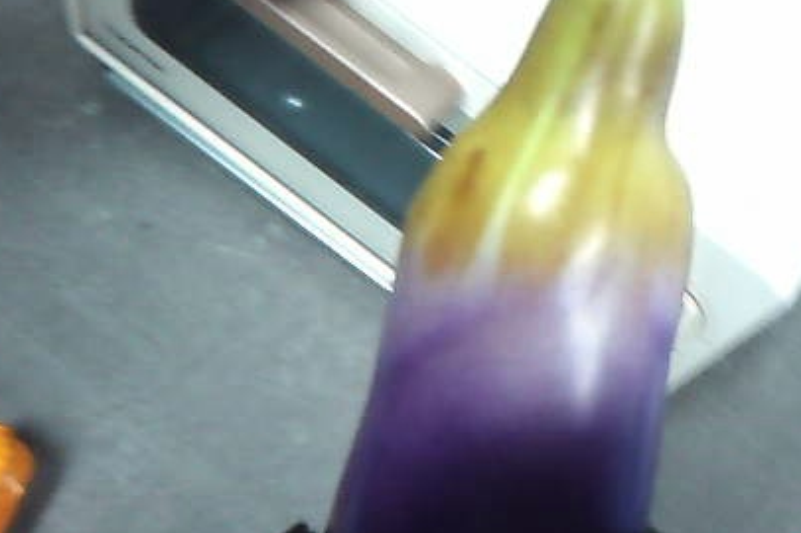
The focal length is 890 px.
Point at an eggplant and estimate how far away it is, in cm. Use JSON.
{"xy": [513, 456], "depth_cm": 9.1}
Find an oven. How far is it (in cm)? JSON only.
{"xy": [738, 81], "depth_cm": 34.9}
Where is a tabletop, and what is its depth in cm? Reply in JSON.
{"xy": [50, 261], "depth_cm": 45.8}
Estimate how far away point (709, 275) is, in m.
0.331
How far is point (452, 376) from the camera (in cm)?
9.3
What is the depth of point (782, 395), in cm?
54.2
